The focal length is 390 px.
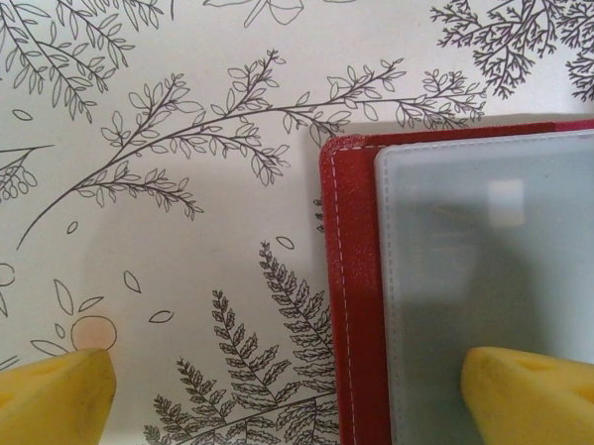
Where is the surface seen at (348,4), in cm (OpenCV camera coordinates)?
(1.4, -5.7, 10.1)

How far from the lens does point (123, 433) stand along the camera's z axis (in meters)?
0.104

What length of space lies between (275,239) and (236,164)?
22mm

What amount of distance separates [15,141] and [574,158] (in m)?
0.145

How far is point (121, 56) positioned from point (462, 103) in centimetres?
9.2

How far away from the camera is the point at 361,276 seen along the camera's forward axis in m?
0.093

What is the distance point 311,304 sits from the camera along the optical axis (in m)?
0.102

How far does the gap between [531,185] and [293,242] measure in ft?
0.194

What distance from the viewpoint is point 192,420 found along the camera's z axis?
0.103m

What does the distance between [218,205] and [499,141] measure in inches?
2.81

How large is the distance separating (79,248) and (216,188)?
0.041 m

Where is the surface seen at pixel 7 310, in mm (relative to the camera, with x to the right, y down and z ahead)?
(-80, 24, 105)

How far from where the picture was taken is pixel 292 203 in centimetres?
10.2

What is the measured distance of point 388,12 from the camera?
10.1cm

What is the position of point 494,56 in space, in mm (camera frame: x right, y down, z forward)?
(51, -43, 100)

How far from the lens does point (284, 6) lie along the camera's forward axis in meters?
0.102

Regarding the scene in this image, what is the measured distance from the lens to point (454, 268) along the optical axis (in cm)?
9.1

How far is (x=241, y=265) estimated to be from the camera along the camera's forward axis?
103 millimetres
